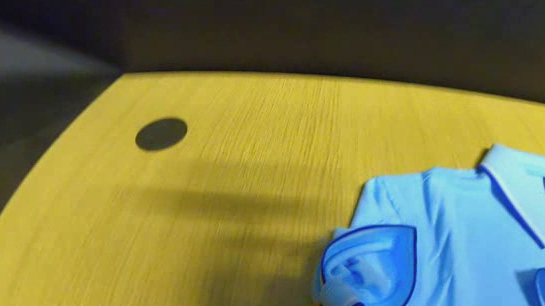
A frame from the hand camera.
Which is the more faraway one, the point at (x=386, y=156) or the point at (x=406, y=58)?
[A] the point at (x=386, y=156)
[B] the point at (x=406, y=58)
B
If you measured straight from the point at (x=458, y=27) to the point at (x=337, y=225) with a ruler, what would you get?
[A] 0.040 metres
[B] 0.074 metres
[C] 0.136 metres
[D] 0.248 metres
D
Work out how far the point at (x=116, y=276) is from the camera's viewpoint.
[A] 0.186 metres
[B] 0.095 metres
A
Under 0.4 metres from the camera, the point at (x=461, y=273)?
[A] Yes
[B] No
A
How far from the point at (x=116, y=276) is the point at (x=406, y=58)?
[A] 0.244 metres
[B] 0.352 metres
B
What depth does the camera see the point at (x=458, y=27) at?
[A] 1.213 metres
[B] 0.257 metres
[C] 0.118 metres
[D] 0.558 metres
B
